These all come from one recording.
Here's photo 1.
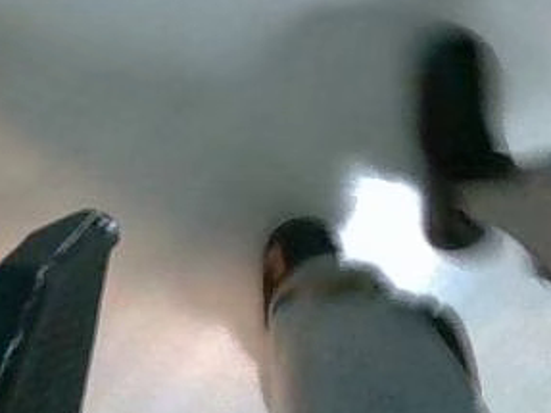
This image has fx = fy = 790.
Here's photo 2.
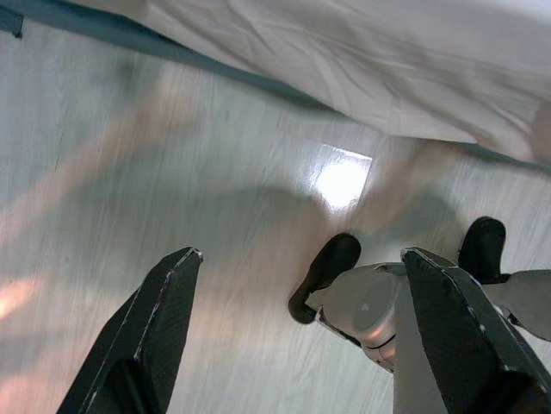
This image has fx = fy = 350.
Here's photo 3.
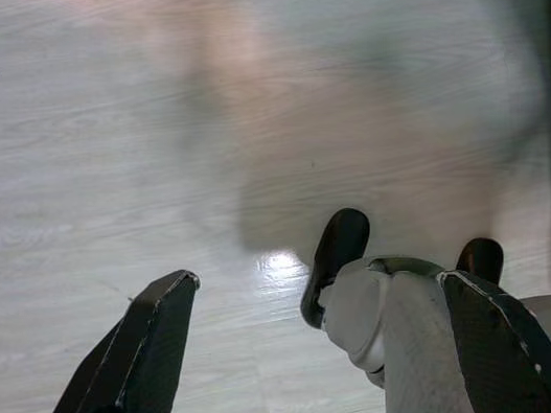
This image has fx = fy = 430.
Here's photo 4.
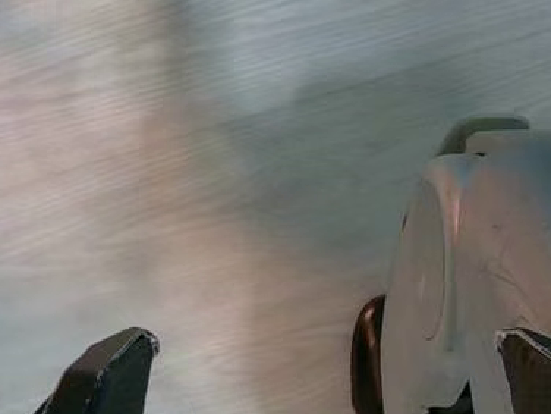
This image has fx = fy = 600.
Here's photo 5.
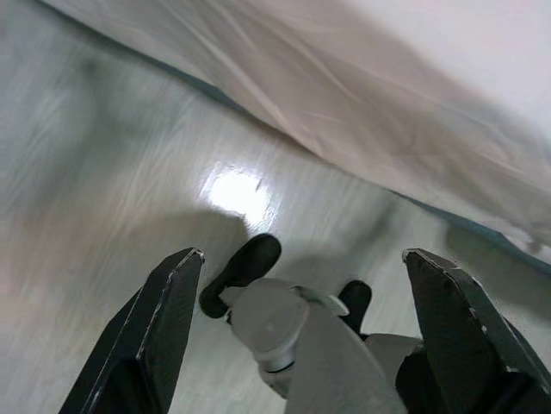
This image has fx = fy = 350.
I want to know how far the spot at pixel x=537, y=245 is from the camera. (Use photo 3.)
0.678 meters
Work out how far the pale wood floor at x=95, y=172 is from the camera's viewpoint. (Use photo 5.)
0.601 meters
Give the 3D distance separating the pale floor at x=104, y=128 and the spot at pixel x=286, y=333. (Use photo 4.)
0.236 meters
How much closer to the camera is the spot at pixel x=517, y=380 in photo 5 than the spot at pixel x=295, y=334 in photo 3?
0.621 meters
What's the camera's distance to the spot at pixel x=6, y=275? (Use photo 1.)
0.089 meters
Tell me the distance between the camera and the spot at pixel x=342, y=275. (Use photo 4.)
0.513 meters
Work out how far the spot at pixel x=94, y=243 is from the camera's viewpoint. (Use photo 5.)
0.613 meters
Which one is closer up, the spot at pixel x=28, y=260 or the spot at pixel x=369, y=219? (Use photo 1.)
the spot at pixel x=28, y=260
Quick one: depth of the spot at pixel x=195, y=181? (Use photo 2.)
0.644 meters
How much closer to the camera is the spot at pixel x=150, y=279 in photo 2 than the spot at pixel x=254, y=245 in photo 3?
0.578 meters
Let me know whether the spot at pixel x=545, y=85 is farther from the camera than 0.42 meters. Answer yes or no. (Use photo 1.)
yes
